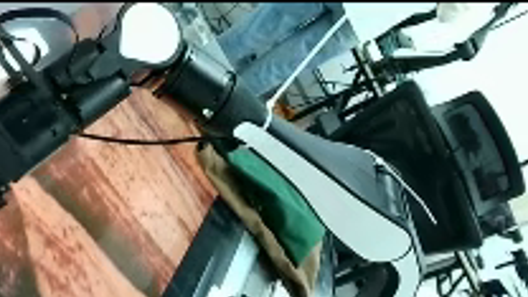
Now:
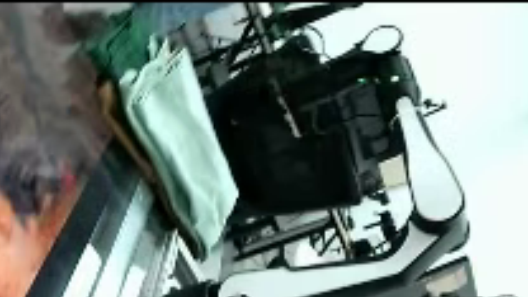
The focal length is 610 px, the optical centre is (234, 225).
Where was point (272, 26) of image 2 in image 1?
[383, 71]
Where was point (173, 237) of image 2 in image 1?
[277, 288]
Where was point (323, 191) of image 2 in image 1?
[440, 234]
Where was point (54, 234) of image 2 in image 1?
[160, 290]
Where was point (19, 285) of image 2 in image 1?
out of view
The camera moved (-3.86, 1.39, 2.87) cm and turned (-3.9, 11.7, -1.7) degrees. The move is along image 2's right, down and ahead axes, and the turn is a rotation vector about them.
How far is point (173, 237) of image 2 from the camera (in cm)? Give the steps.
Match in image 1: (277, 288)
Lens distortion: small
With the camera's turn undone = (277, 288) rotated by (3.9, -11.7, 1.7) degrees = (151, 246)
Parallax in x = 151 - 173 = -22 px
Pixels from centre = 151 - 234 = -83 px
Depth = (focal length · move right - pixels from centre · move ahead) / parallax = (610 · (-3.86) - (-83) · 2.87) / (-22) = (-2354.6 - (-238.21)) / (-22) = -2116.39 / (-22) = 96.2 cm
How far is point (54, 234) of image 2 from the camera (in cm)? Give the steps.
Match in image 1: (160, 290)
Lens distortion: small
With the camera's turn undone = (160, 290) rotated by (3.9, -11.7, 1.7) degrees = (28, 246)
Parallax in x = 28 - 54 = -26 px
Pixels from centre = 28 - 234 = -206 px
Depth = (focal length · move right - pixels from centre · move ahead) / parallax = (610 · (-3.86) - (-206) · 2.87) / (-26) = (-2354.6 - (-591.22)) / (-26) = -1763.38 / (-26) = 67.8 cm
